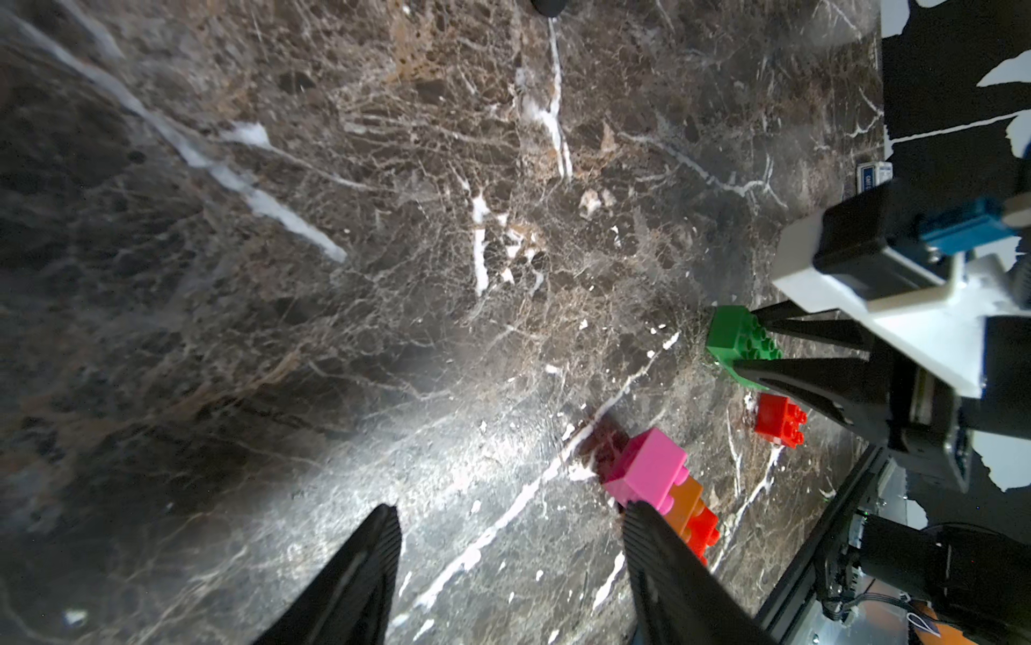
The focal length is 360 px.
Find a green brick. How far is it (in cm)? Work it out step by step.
Position in the image: (739, 339)
Endpoints: (723, 365), (763, 328)
Size in the image = sqrt((763 - 723)^2 + (365 - 328)^2) = 54 px
True size ≈ 3.6 cm
Depth = focal length * true size / size in the image = 360 * 3.6 / 54 = 24.0 cm
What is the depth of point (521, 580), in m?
0.168
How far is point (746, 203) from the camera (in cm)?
28.5
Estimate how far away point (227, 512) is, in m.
0.107
